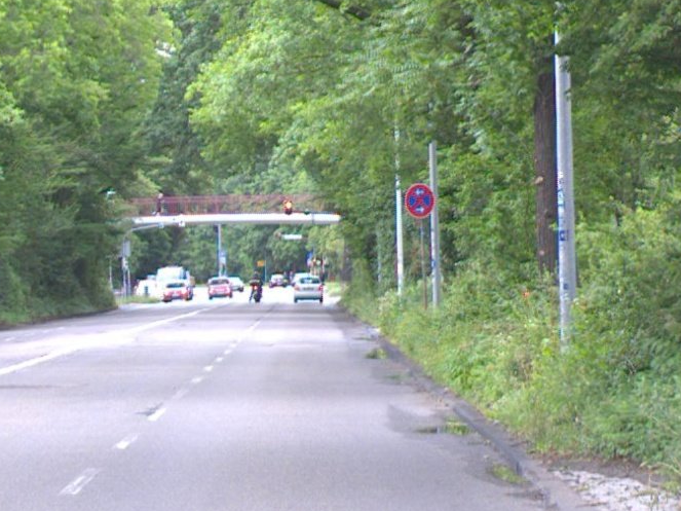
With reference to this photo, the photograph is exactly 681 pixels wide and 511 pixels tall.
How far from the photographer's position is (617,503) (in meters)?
20.6

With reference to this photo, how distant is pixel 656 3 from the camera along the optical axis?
2456cm

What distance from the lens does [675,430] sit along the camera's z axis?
21975mm

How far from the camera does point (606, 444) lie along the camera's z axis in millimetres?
24555

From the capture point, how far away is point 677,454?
22124 millimetres
